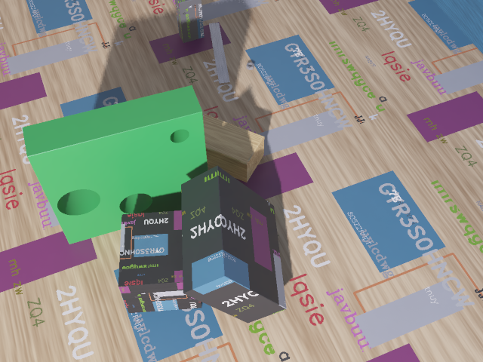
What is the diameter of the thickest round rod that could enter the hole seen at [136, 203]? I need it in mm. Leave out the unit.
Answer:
36
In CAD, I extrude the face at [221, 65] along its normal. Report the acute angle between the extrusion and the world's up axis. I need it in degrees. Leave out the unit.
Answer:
0
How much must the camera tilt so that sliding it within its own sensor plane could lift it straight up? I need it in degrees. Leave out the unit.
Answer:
54
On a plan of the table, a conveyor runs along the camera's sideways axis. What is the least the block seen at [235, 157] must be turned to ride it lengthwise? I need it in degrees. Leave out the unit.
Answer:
27
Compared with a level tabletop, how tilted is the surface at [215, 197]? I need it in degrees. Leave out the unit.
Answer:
35
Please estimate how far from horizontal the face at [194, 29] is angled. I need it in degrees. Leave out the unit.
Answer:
90
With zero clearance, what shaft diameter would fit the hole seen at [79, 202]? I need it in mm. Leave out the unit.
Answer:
43
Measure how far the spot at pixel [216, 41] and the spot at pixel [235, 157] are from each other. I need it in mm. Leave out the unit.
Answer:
233
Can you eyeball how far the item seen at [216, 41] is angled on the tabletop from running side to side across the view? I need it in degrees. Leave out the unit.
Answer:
82
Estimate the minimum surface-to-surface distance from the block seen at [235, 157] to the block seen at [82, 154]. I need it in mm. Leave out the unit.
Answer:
18
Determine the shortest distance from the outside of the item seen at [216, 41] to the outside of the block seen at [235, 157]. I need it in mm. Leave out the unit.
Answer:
83
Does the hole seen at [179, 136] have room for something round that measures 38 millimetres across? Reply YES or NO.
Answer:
NO.
